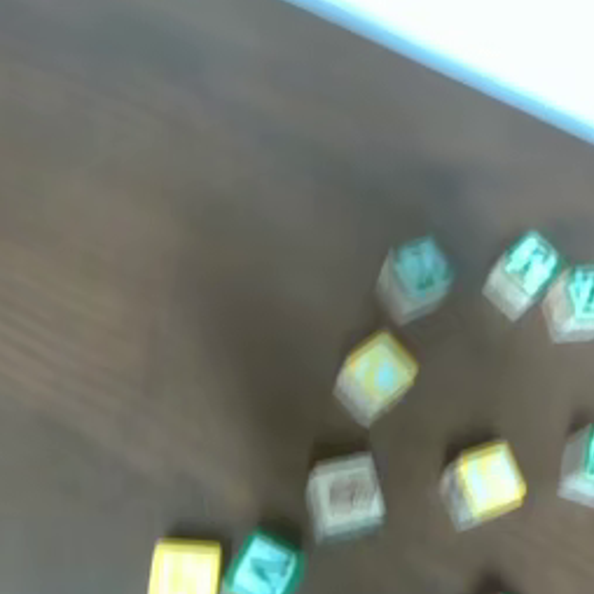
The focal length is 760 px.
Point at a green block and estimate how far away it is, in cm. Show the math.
Location: (260, 585)
Edges: (232, 562), (293, 592)
Size in the image = sqrt((293 - 232)^2 + (592 - 562)^2) = 68 px
Actual size: about 3.2 cm
Depth = focal length * actual size / size in the image = 760 * 3.2 / 68 = 35.8 cm
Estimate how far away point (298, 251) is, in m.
0.46
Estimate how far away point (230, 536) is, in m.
0.39
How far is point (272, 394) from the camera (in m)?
0.42
